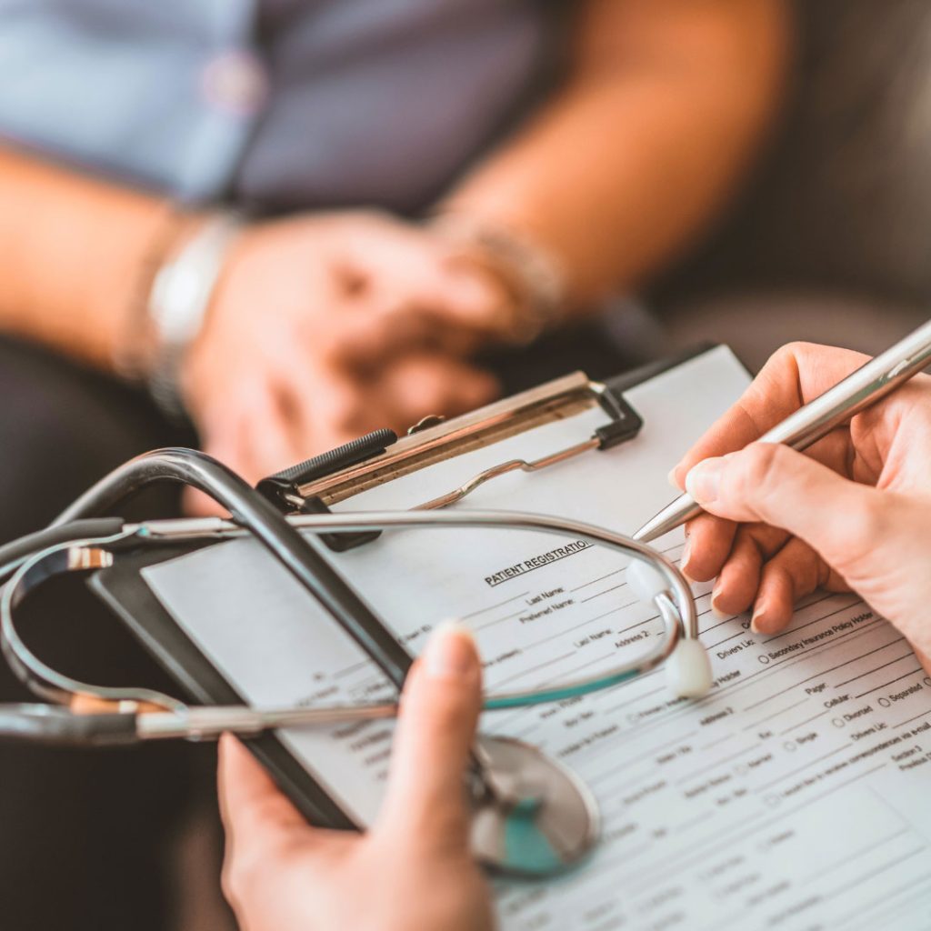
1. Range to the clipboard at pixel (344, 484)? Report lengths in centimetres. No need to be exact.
51 centimetres
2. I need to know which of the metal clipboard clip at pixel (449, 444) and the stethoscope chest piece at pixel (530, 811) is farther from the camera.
The metal clipboard clip
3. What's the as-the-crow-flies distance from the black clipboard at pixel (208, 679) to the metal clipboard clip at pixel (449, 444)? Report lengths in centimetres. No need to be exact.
13 centimetres
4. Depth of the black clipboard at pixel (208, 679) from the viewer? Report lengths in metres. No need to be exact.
0.46 metres
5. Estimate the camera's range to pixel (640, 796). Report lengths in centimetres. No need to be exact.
46 centimetres
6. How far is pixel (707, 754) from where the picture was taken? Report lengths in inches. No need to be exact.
18 inches
